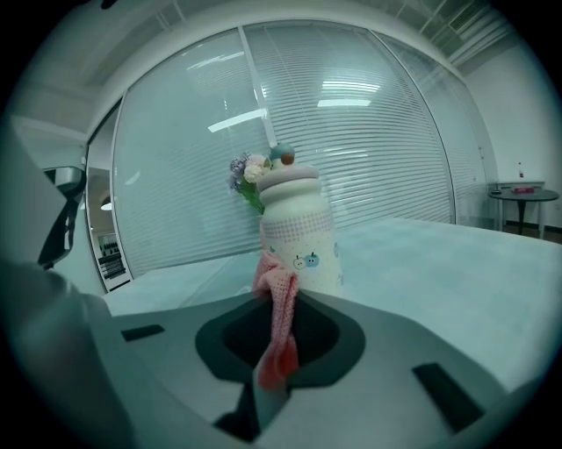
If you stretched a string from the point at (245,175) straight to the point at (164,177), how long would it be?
approx 20.7 inches

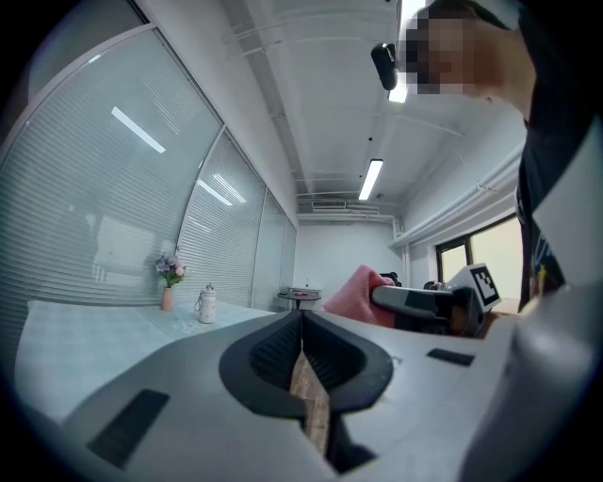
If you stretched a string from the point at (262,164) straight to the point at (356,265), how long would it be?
approx 130.5 inches

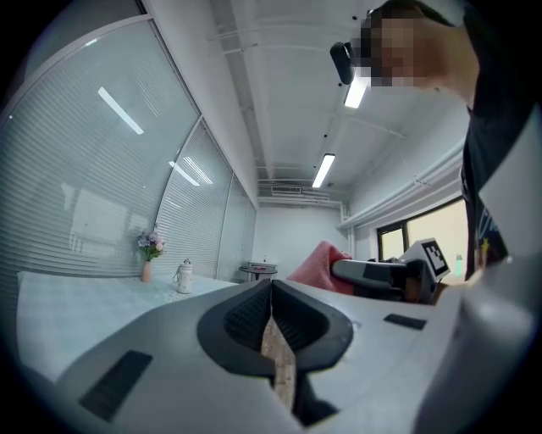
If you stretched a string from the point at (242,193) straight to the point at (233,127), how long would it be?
approx 52.4 inches

